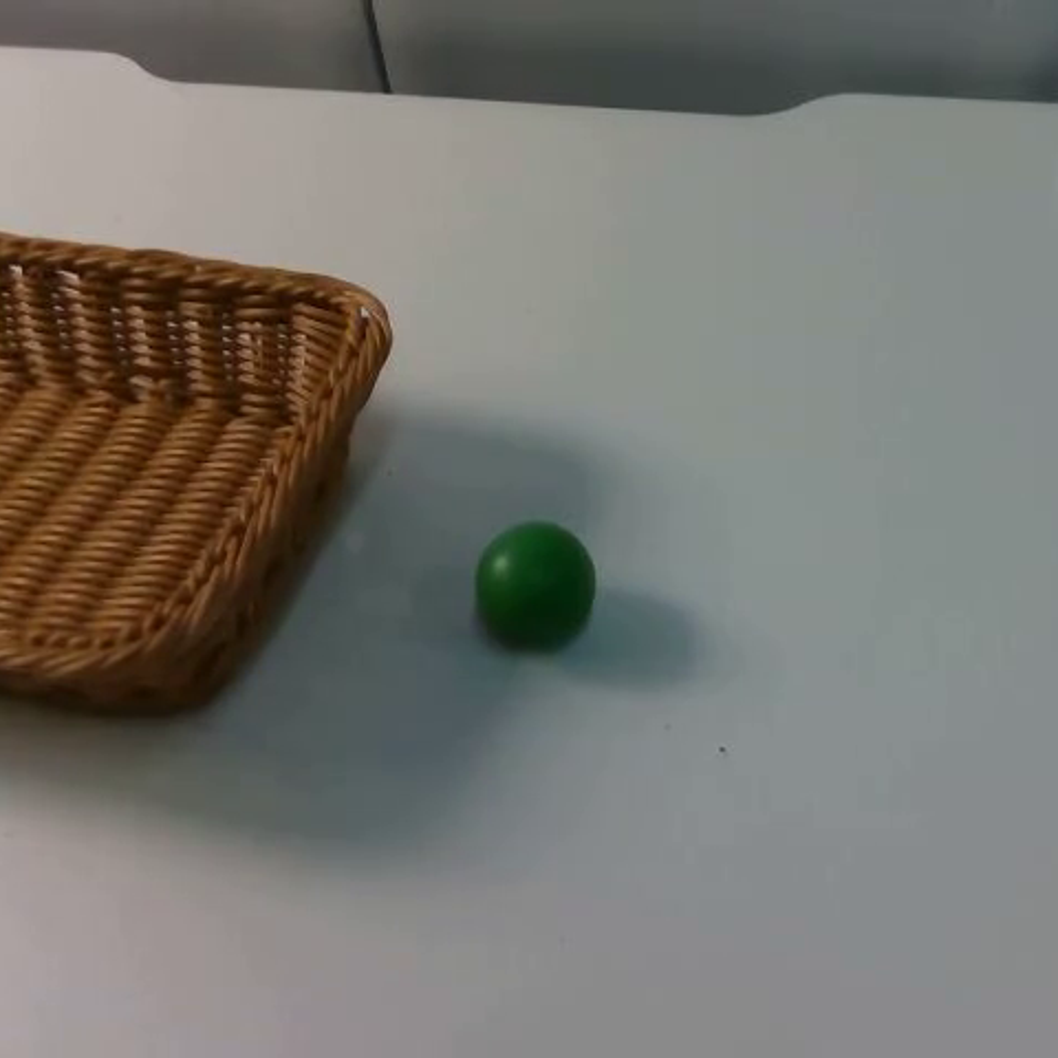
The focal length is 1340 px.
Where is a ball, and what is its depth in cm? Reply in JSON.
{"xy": [536, 587], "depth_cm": 47.1}
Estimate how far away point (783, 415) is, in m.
0.582
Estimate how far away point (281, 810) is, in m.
0.452
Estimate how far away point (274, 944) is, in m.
0.420
